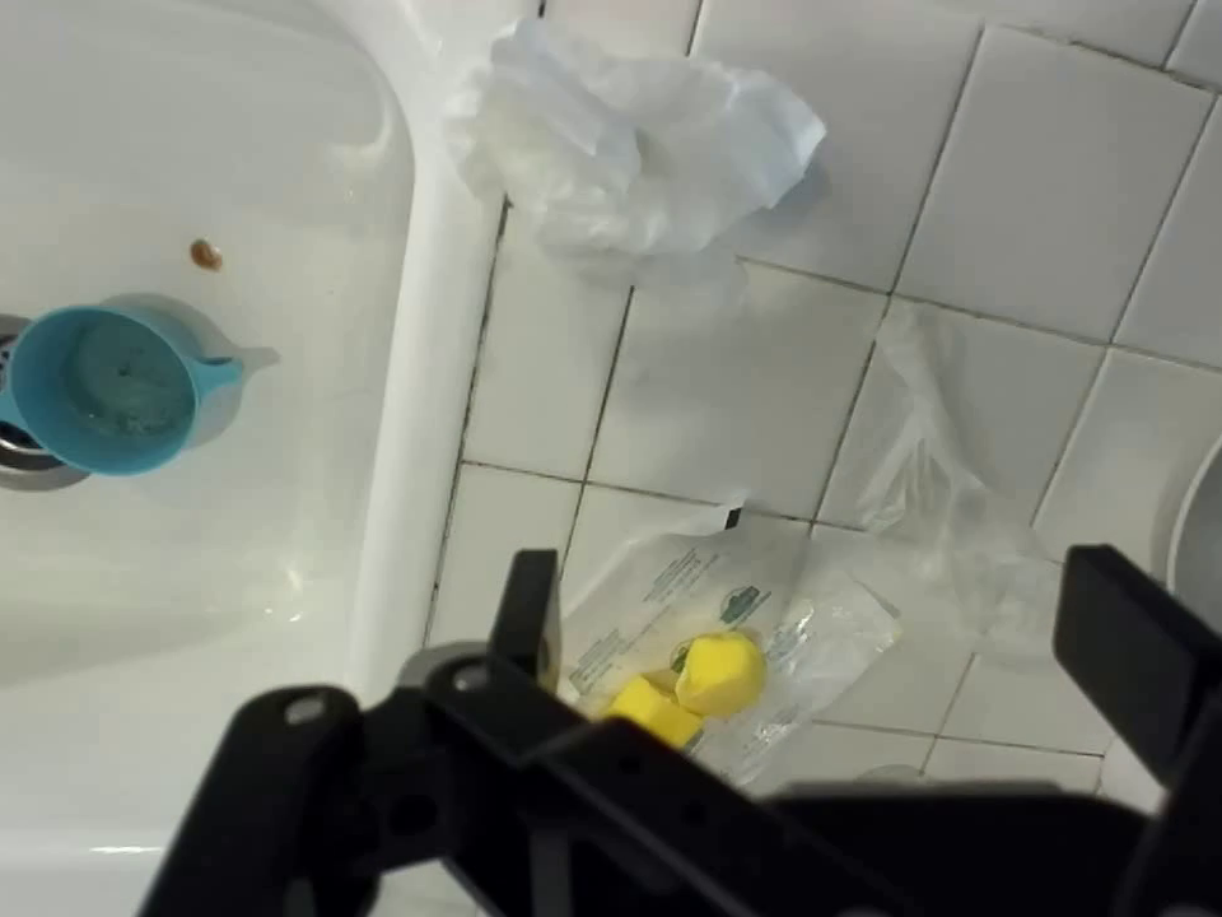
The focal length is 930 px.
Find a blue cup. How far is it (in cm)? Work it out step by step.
Location: (120, 394)
Edge pixels: (59, 461), (161, 310)
Apparent size = sqrt((161 - 59)^2 + (461 - 310)^2) = 182 px
True size: about 9.7 cm
Distance = focal length * true size / apparent size = 930 * 9.7 / 182 = 49.6 cm
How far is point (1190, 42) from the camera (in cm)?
37.6
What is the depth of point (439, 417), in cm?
39.0
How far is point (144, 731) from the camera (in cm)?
51.7
